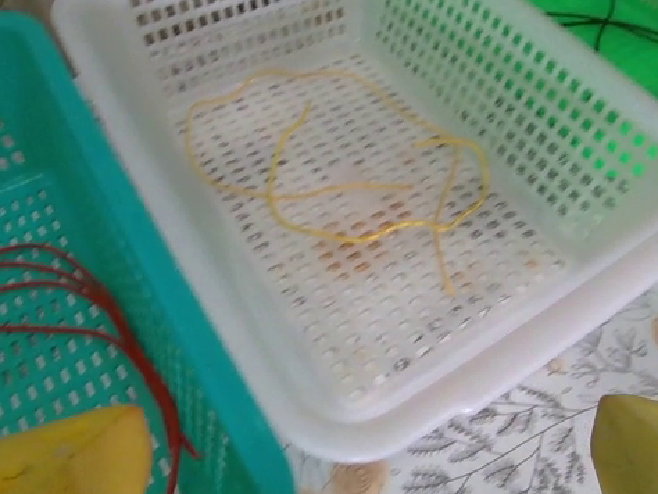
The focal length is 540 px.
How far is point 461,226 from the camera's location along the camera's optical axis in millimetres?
365

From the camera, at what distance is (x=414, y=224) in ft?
1.113

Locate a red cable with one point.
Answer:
[35, 311]

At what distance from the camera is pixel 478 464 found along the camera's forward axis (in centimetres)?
28.8

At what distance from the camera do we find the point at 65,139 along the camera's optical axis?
1.000 ft

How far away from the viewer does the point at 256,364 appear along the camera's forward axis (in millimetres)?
209

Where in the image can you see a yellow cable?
(326,175)

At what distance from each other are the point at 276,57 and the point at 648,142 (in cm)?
28.9

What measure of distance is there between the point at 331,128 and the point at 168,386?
0.226 meters

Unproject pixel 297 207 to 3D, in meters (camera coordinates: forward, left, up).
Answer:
(0.374, 0.021, 0.027)

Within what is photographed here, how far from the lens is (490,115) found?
0.383 metres

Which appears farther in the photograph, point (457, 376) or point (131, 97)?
point (131, 97)

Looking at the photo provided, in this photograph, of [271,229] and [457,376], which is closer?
[457,376]

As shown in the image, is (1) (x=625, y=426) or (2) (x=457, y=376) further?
(2) (x=457, y=376)

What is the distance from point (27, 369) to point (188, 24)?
0.845ft

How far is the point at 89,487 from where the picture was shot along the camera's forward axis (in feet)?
0.263

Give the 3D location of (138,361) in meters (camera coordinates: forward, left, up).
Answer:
(0.307, 0.105, -0.063)

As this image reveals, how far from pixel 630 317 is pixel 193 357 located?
10.74 inches

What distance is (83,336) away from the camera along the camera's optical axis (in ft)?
1.071
